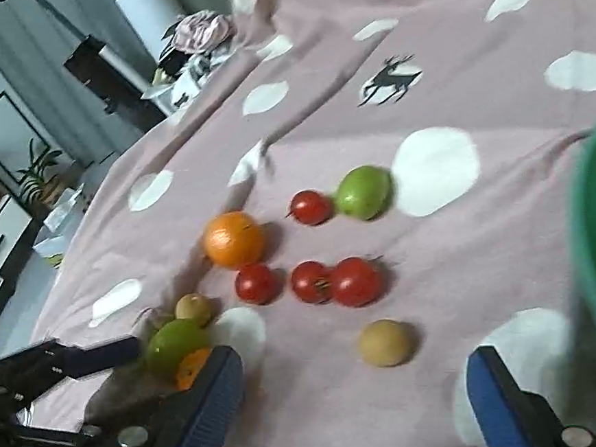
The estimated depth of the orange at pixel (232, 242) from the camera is 0.303 m.
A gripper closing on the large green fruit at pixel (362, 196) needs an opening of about 0.036 m.
